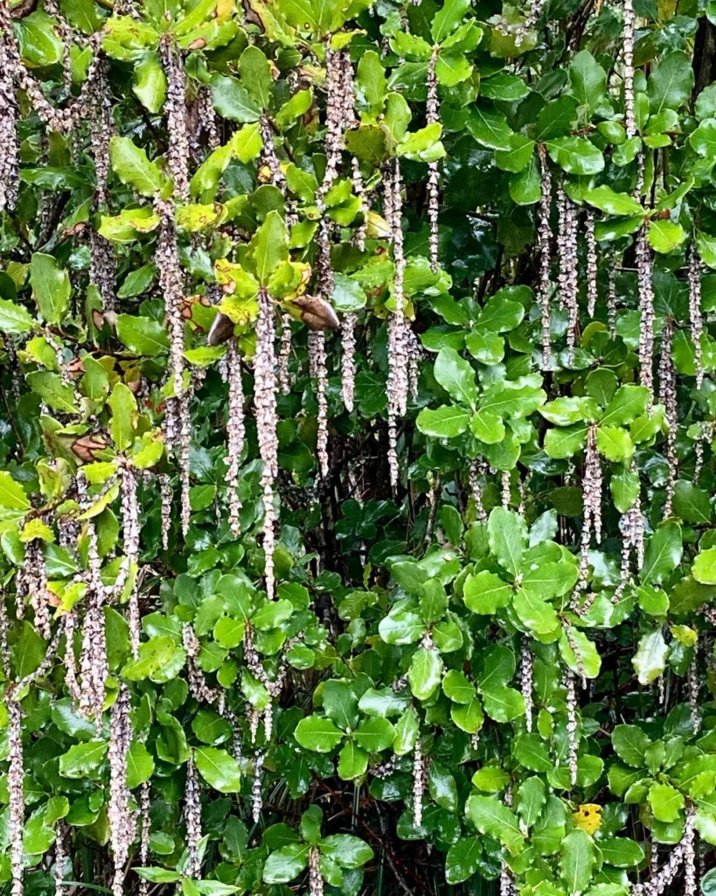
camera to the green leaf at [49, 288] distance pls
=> Maybe 102.1 centimetres.
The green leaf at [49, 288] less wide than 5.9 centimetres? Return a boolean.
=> true
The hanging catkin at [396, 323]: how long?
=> Looks like 27.0 centimetres.
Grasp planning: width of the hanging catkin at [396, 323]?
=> I'd estimate 1.3 centimetres.
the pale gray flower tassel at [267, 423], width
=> Maybe 1.4 centimetres.
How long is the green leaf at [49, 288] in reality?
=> It comes to about 6.0 centimetres.
